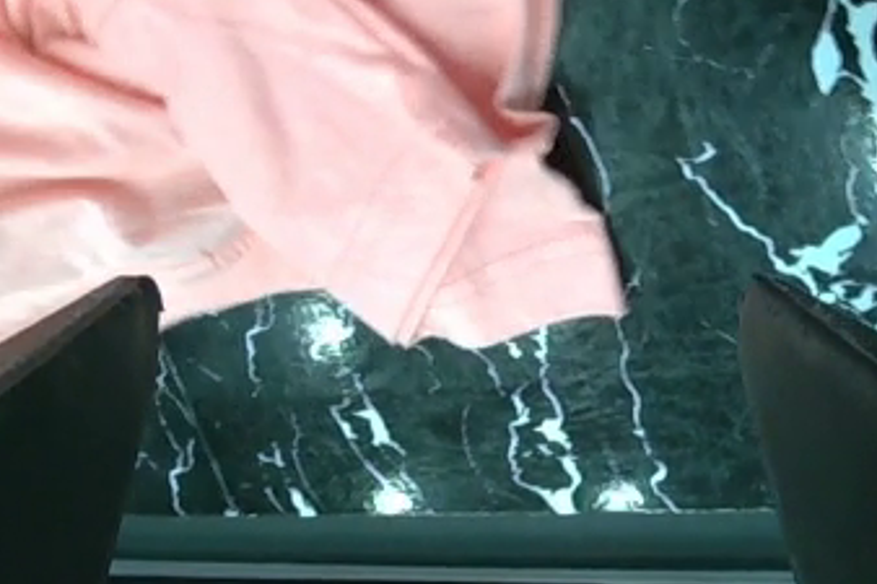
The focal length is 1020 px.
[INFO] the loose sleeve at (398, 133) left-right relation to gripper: left
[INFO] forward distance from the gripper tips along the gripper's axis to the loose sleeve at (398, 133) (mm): 99
